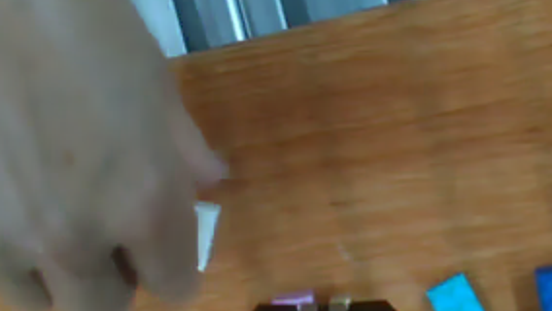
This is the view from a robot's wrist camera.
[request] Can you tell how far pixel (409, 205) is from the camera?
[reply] Roughly 34.0 cm.
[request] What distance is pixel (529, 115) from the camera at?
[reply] Roughly 33.1 cm.
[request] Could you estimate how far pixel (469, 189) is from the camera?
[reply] Roughly 33.7 cm.
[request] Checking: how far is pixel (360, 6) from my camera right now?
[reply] Roughly 33.1 cm.
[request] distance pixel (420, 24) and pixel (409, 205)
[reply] Roughly 7.0 cm.
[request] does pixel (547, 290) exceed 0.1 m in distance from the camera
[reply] Yes.
